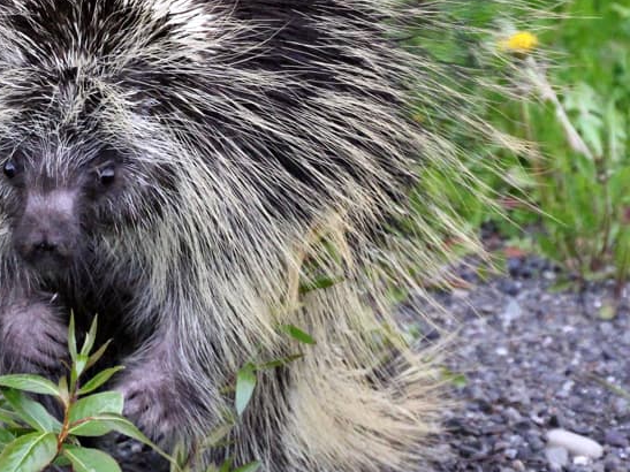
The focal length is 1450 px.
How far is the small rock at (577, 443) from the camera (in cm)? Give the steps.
Opposite edges: (545, 434), (602, 454)
Real size: about 11.6 cm
Size in the image = sqrt((602 - 545)^2 + (454 - 434)^2) = 60 px
Depth = focal length * real size / size in the image = 1450 * 11.6 / 60 = 280.3 cm
